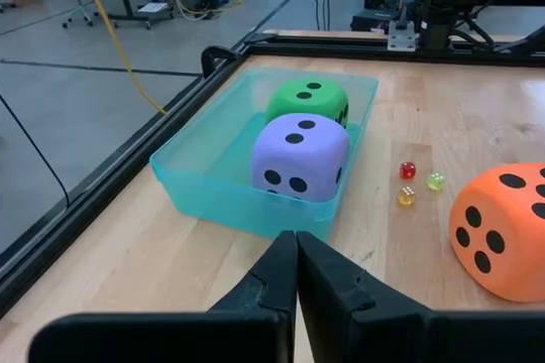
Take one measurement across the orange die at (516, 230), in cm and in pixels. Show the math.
Physical size ≈ 10.3 cm
Edges: (516, 163), (516, 300)
Apparent size = 300 - 163 = 137 px
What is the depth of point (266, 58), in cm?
67.0
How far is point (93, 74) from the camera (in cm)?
288.0
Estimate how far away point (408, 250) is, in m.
0.294
